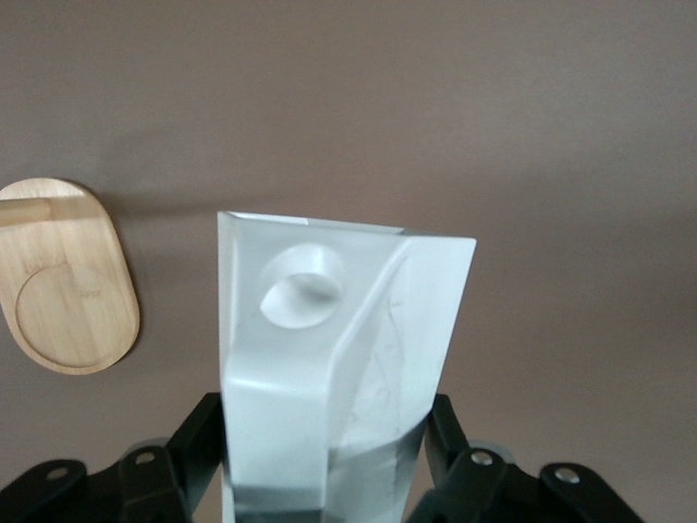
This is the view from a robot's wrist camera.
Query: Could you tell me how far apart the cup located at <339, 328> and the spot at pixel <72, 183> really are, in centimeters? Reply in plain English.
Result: The estimated distance from the spot at pixel <72, 183> to the cup located at <339, 328> is 45.0 centimeters.
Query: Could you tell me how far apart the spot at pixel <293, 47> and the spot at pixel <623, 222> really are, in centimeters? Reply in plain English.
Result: The estimated distance from the spot at pixel <623, 222> to the spot at pixel <293, 47> is 42.6 centimeters.
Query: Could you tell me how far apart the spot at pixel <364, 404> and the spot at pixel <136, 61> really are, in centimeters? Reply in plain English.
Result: The estimated distance from the spot at pixel <136, 61> to the spot at pixel <364, 404> is 45.1 centimeters.
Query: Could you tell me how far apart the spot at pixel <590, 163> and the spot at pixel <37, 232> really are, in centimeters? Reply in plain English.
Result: The estimated distance from the spot at pixel <37, 232> to the spot at pixel <590, 163> is 61.2 centimeters.
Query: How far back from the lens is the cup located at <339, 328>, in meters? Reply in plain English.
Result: The camera sees the cup located at <339, 328> at a depth of 0.107 meters.
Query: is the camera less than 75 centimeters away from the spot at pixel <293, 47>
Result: Yep.
